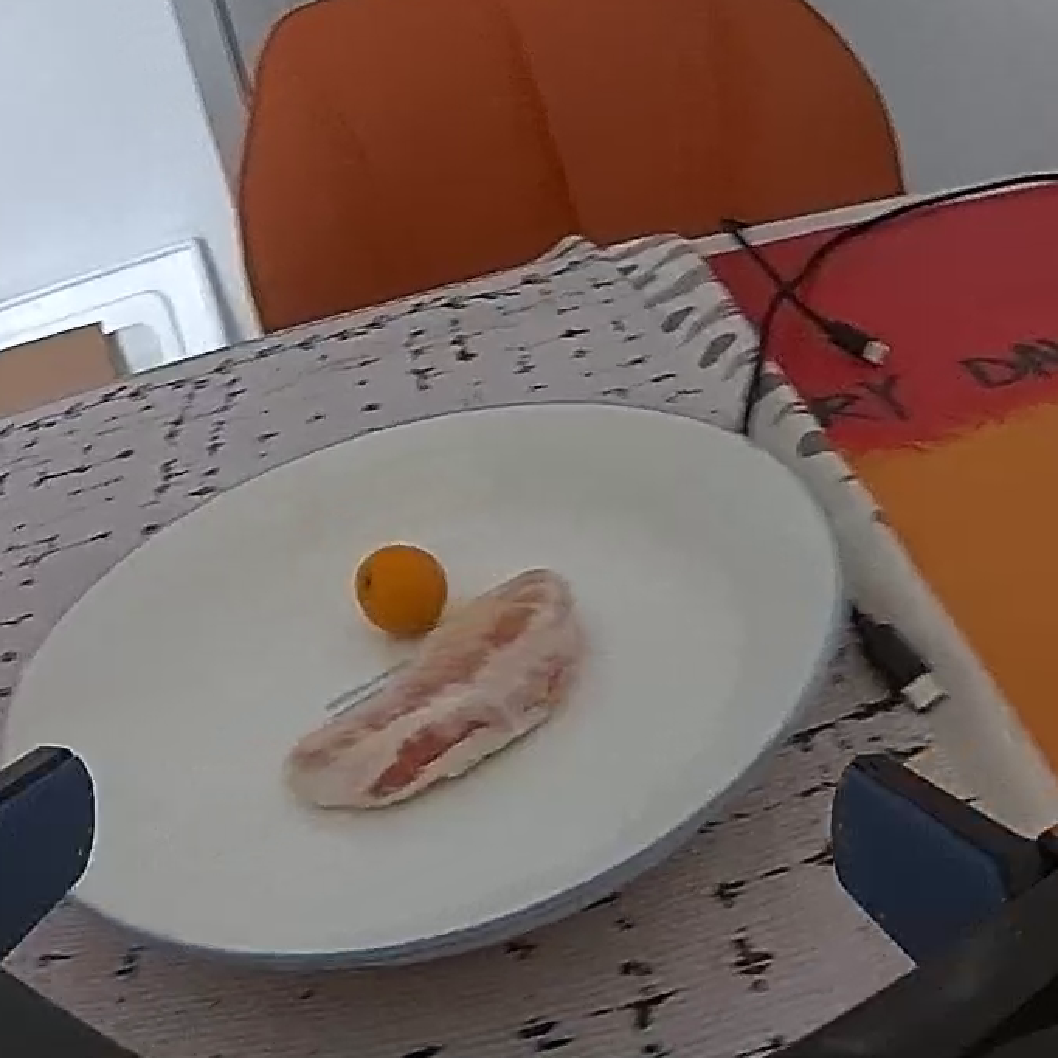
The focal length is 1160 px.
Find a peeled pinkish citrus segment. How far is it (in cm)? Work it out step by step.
Position in the image: (441, 720)
Opposite edges: (300, 803), (579, 611)
Span in the image = sqrt((579 - 300)^2 + (803 - 611)^2) = 339 px
Actual span ≈ 8.2 cm
Depth = focal length * actual span / span in the image = 1160 * 8.2 / 339 = 28.1 cm
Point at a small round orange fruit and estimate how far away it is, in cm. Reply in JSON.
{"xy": [397, 588], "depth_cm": 31.0}
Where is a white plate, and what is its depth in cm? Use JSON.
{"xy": [751, 531], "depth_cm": 27.8}
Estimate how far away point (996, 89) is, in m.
1.081
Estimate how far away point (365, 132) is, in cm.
78.2
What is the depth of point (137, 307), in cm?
177.6
